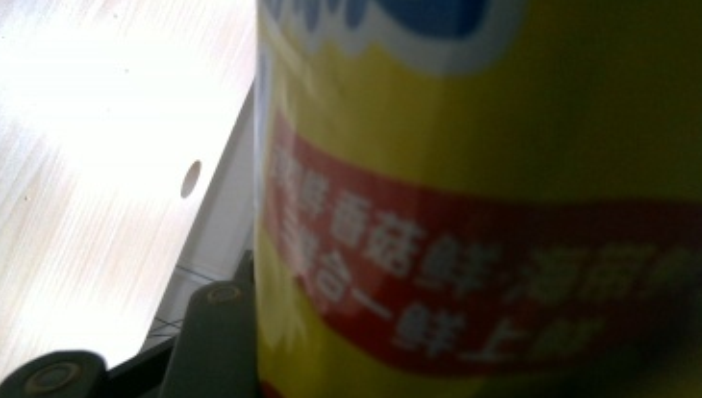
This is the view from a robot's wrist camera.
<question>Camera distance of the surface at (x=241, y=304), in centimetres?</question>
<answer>approximately 8.4 cm</answer>
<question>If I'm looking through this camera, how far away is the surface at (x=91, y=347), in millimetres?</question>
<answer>approximately 394 mm</answer>
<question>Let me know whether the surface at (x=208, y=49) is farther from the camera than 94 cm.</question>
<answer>no</answer>
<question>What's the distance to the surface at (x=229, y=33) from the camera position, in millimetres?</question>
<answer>approximately 462 mm</answer>
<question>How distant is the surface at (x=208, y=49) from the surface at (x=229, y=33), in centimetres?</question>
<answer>approximately 5.7 cm</answer>
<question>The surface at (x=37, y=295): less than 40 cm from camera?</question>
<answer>yes</answer>
